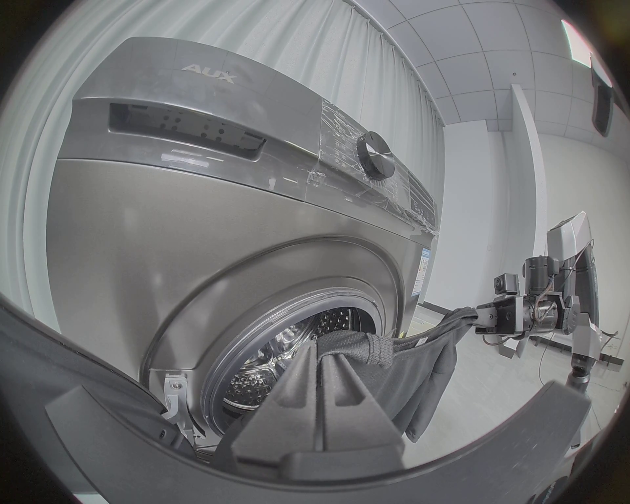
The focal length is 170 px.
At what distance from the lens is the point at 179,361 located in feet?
0.379

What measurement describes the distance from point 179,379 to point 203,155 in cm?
20.4

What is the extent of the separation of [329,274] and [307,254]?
0.142ft

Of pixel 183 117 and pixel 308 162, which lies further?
pixel 308 162

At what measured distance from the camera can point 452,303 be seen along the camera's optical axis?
185.7 cm

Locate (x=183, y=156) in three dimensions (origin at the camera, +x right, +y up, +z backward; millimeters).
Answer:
(-91, 66, -90)

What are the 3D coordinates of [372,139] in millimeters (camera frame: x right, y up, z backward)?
(70, 135, -175)

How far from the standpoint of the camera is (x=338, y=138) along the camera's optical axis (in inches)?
6.19

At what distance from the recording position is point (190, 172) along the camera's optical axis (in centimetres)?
9.6

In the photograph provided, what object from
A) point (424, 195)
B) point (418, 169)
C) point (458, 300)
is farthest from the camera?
point (458, 300)

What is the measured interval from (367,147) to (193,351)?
0.904ft

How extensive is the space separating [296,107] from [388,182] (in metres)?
0.156

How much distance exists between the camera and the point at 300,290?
184 mm

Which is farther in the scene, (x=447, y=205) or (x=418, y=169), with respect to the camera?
(x=447, y=205)

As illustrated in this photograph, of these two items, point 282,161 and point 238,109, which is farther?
point 282,161

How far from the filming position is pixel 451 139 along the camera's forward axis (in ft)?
5.996

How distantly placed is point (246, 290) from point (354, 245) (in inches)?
5.43

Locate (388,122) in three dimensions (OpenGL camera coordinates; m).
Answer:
(0.581, 1.015, -1.062)

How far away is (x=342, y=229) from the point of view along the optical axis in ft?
0.610

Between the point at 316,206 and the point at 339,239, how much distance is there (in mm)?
52

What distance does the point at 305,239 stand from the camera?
0.540 ft

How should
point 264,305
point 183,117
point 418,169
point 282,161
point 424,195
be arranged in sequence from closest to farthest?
point 183,117, point 282,161, point 264,305, point 424,195, point 418,169

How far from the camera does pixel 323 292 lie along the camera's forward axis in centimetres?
19.9
